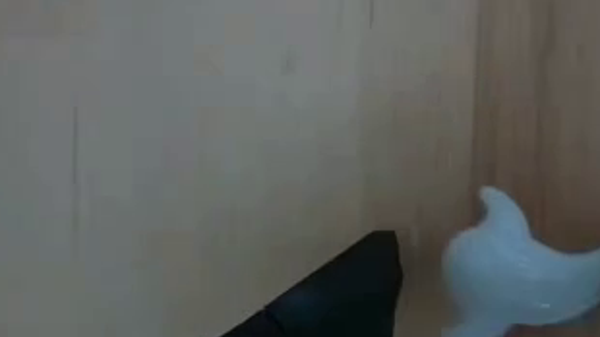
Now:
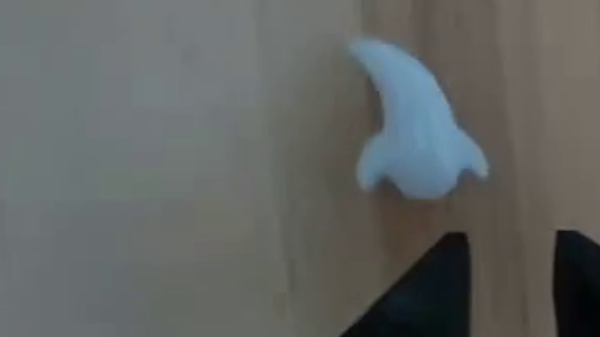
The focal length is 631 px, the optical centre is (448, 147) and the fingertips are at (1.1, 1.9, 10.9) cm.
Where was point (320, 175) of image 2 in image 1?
[411, 206]
